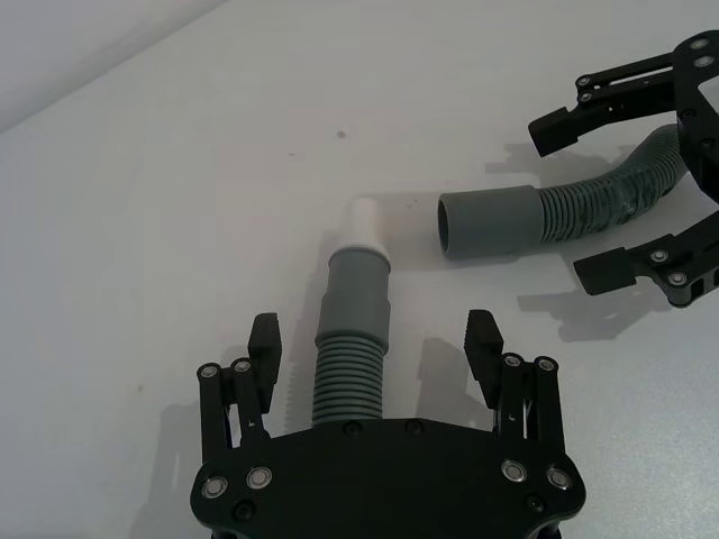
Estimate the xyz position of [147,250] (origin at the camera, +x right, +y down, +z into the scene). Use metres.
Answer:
(-0.076, -0.007, 0.158)

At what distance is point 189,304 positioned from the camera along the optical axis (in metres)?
0.147

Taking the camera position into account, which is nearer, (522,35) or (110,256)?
(110,256)

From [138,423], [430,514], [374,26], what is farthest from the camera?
[374,26]

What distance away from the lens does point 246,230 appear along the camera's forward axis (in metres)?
0.165

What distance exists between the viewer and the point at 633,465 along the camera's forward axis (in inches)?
5.19

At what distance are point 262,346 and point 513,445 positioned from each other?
0.257 ft

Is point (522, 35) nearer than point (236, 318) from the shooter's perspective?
No

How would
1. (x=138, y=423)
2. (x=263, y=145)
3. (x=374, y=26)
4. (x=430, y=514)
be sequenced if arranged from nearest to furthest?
(x=430, y=514)
(x=138, y=423)
(x=263, y=145)
(x=374, y=26)

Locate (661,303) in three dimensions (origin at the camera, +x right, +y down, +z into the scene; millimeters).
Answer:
(118, 13, 171)

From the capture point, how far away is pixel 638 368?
152mm

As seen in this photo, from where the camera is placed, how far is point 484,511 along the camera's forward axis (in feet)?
0.260

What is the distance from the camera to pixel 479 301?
160mm

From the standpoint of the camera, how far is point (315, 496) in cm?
8.1

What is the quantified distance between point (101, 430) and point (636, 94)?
212mm

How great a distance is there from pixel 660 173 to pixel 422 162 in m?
0.097

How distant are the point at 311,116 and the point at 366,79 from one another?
45mm

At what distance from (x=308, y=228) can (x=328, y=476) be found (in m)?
0.102

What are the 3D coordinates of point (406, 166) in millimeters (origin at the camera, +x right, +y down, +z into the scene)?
(21, -46, 196)

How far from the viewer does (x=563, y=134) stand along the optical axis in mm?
182

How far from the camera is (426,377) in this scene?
14.0 centimetres

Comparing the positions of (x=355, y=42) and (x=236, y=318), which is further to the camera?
(x=355, y=42)

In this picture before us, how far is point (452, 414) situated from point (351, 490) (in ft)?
0.199
